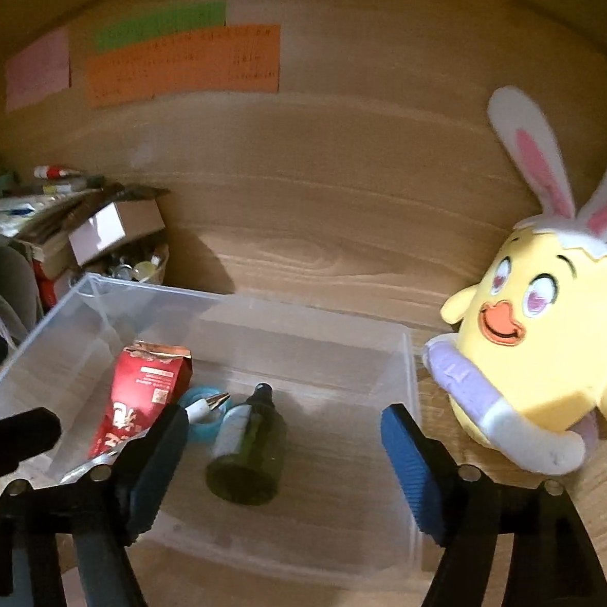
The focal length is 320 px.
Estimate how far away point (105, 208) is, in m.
0.235
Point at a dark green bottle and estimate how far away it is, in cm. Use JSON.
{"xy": [243, 471], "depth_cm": 15.0}
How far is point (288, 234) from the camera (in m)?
0.290
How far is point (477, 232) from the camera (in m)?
0.236
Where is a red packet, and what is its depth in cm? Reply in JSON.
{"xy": [152, 376], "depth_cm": 21.7}
